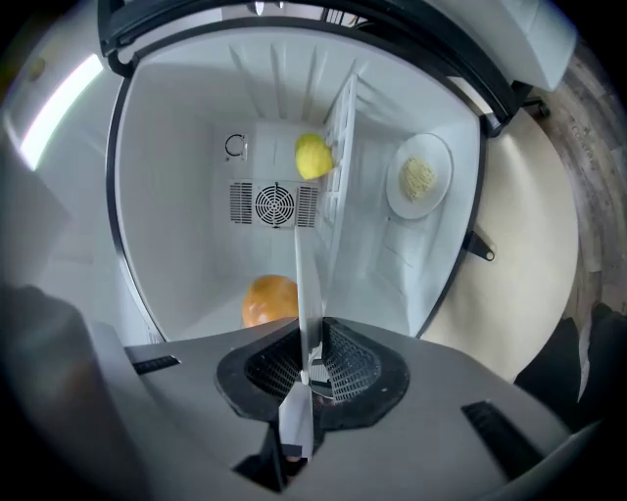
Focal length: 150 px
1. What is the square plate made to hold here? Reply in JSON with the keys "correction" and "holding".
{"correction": "the plate is round, not square", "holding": "a small pile of pale yellow food"}
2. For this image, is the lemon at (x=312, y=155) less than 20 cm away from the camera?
yes
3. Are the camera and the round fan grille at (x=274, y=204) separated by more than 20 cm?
yes
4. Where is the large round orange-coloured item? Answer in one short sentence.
It is inside the white container, next to the gripper.
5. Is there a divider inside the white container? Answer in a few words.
Yes, there is.
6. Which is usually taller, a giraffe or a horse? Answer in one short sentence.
A giraffe is usually much taller than a horse.
